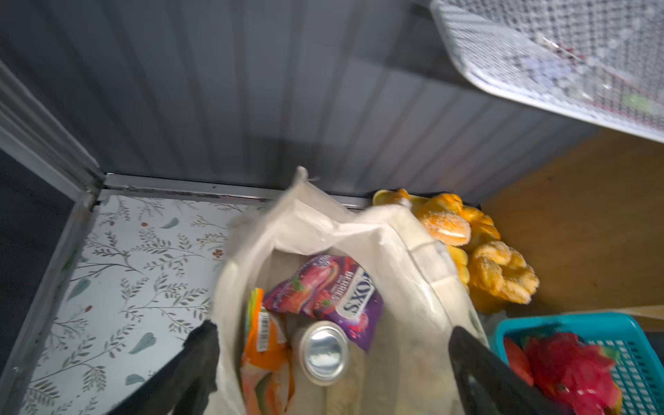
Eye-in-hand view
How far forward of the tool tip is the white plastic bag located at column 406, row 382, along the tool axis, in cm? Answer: approx. 9.1 centimetres
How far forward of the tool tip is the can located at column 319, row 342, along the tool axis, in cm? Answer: approx. 10.0 centimetres
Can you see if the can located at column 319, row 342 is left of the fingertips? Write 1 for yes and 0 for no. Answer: 1
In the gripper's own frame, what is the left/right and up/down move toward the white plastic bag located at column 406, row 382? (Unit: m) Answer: 0.087 metres right; 0.198 metres down
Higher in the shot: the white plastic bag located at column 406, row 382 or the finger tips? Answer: the finger tips
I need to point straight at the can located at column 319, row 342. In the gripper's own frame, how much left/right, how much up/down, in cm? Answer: 1.2 centimetres left; 14.3 centimetres down
